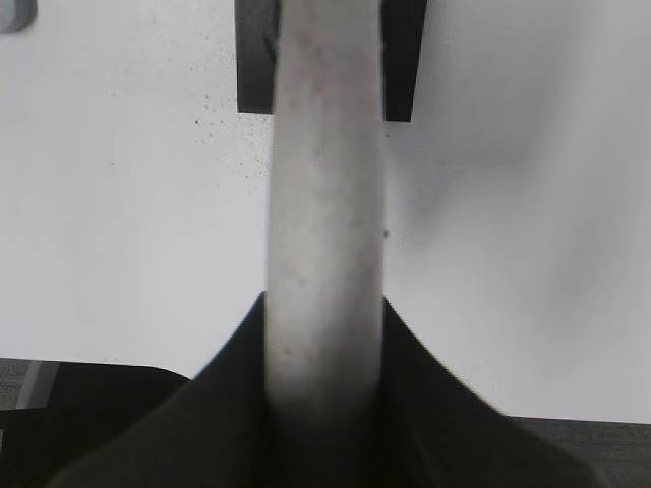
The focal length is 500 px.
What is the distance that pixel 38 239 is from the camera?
263mm

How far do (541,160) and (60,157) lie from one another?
0.752 ft

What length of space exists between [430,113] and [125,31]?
0.451 feet

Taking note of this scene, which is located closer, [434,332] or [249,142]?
[249,142]

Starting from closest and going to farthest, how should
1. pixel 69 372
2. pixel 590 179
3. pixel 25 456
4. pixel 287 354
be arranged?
1. pixel 287 354
2. pixel 590 179
3. pixel 25 456
4. pixel 69 372

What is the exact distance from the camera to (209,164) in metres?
0.24

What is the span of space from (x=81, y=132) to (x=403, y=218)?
0.16m

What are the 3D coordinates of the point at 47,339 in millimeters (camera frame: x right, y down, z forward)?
(-164, 67, 295)

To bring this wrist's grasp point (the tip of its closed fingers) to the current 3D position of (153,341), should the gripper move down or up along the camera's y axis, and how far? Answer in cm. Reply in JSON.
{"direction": "down", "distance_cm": 4.3}

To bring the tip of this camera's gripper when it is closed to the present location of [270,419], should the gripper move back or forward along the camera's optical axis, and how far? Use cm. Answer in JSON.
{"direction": "back", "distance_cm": 4.3}

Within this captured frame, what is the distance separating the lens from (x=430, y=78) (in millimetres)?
220

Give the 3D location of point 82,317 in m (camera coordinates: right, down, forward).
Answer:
(-0.140, 0.053, 0.287)

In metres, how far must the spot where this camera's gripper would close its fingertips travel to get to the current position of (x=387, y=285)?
0.15

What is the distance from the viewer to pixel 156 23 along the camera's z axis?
0.21m

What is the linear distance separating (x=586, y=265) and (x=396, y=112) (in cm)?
13.4

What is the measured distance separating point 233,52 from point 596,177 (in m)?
0.18

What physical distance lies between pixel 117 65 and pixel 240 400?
193mm

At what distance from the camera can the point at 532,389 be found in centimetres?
30.7

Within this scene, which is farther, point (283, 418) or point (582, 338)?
point (582, 338)

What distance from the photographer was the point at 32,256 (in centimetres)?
26.8

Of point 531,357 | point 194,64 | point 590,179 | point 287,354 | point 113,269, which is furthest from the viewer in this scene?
point 531,357

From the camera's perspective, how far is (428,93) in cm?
22.3

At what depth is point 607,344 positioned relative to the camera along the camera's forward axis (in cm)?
28.9

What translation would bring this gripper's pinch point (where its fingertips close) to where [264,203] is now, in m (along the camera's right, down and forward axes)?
(-0.030, -0.036, 0.130)

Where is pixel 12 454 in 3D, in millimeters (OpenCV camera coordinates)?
(-319, 233, 507)

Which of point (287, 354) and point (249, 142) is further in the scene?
point (249, 142)

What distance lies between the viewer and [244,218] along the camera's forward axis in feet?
0.84
